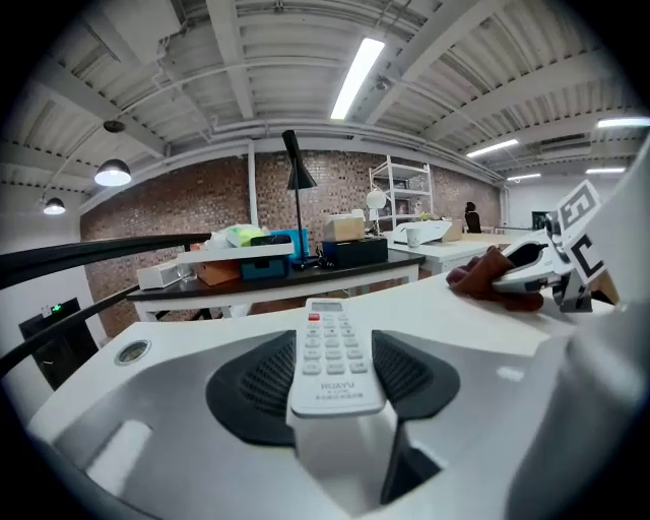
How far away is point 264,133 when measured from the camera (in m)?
1.94

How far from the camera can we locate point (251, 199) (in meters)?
2.18

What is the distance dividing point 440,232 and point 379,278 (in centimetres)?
50.4

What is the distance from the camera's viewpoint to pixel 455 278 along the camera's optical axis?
0.771ft

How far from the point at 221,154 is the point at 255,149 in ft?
1.96

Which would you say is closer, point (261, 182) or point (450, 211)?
point (261, 182)

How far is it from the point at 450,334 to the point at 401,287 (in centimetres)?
14.8

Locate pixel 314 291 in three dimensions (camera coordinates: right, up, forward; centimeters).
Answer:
(-4.8, -11.1, 48.0)

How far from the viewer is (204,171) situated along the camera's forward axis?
202.5cm

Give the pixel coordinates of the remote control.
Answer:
(331, 354)

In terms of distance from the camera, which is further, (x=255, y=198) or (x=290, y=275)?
(x=255, y=198)

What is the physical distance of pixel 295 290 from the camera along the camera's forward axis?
0.46m

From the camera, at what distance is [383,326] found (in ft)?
0.58

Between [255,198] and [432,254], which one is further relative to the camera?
[255,198]

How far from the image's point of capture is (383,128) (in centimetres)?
208.0

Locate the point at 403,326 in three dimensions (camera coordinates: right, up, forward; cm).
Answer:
(9.2, -8.7, 17.1)

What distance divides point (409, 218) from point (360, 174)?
4.214ft

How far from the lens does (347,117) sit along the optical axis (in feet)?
7.17
